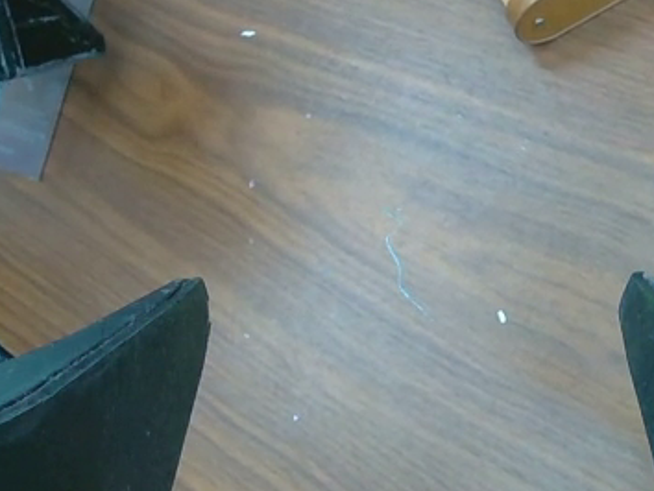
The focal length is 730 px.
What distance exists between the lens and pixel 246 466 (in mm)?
364

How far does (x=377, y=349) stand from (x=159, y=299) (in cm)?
21.9

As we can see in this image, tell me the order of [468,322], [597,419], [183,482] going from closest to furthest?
[597,419] < [468,322] < [183,482]

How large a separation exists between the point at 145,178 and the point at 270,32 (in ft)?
0.356

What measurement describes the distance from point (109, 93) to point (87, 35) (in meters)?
0.044

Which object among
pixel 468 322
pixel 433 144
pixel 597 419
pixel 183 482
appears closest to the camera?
pixel 597 419

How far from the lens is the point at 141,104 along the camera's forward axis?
435 millimetres

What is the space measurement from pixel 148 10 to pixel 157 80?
4.9 centimetres

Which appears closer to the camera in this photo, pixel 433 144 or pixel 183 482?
pixel 433 144

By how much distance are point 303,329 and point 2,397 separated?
0.273 metres

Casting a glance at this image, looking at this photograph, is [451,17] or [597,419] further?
[451,17]

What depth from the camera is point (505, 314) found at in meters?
0.317

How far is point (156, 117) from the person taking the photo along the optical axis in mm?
428

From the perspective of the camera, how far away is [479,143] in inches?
13.20

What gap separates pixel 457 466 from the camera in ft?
1.039

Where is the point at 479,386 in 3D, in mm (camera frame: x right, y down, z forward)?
(67, 62, 318)

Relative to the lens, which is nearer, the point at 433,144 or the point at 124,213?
the point at 433,144

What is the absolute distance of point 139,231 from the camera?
16.51 inches

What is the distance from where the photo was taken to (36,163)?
1.495 feet

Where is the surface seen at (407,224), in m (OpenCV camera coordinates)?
(0.039, -0.010, 0.346)

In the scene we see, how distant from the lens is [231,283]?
385 mm

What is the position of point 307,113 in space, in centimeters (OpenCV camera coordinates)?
(-1.0, -6.9, 38.2)

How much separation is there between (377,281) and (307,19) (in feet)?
0.494
